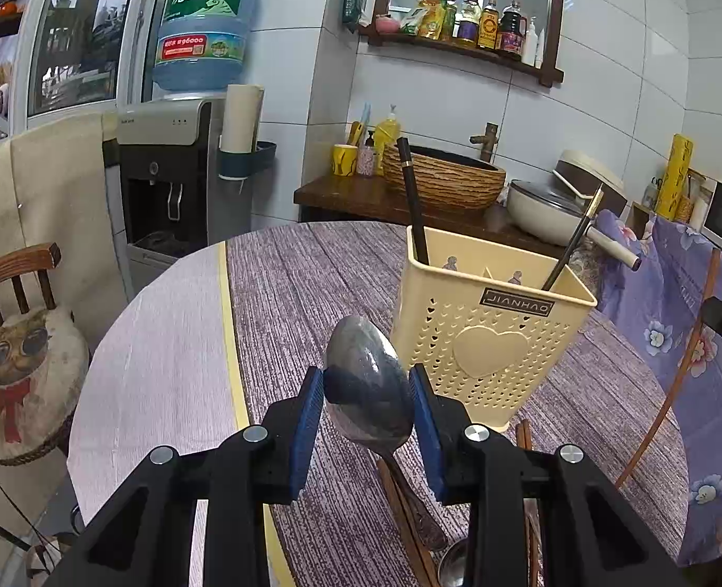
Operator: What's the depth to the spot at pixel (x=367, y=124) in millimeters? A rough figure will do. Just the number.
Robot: 1096
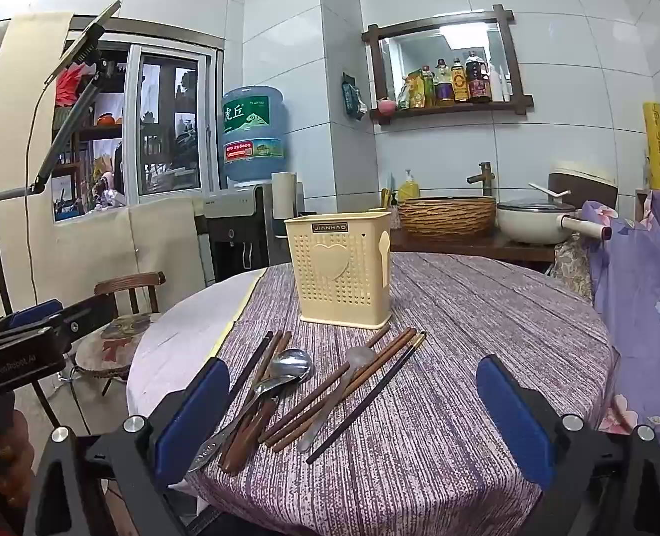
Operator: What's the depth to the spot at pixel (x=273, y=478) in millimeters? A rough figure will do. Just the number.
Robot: 181
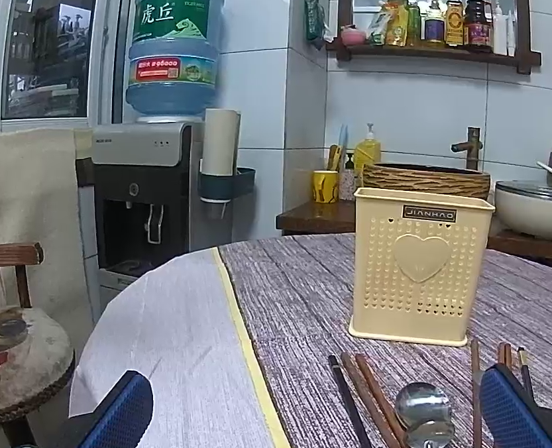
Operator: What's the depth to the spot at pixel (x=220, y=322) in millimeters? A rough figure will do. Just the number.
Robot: 450
